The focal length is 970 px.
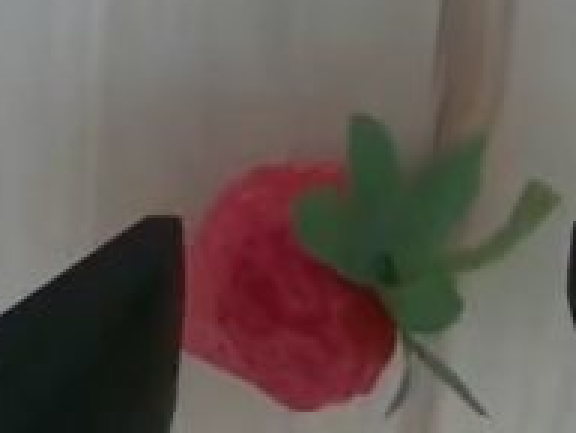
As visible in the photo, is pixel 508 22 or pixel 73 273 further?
pixel 508 22

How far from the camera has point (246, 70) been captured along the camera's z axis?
136 millimetres

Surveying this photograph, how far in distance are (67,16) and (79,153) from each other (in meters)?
0.020

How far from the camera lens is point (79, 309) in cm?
8.2

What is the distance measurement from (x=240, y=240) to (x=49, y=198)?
3.1cm

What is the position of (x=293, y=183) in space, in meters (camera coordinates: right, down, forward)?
(0.001, -0.005, 0.134)

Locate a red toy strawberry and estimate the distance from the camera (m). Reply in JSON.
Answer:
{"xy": [288, 321], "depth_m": 0.130}

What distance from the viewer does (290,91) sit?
0.448 ft

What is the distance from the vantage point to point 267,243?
0.425 ft

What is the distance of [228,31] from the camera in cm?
13.5

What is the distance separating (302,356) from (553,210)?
42 mm

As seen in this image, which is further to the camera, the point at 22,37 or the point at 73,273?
the point at 22,37

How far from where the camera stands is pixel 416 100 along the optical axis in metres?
0.137

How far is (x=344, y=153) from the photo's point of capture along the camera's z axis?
139 mm

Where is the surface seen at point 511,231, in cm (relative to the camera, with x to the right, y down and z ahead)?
(3.2, 0.2, 14.0)

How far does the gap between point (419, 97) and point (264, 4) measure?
0.026 metres

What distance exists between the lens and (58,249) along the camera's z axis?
14.3 centimetres

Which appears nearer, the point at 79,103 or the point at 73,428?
the point at 73,428
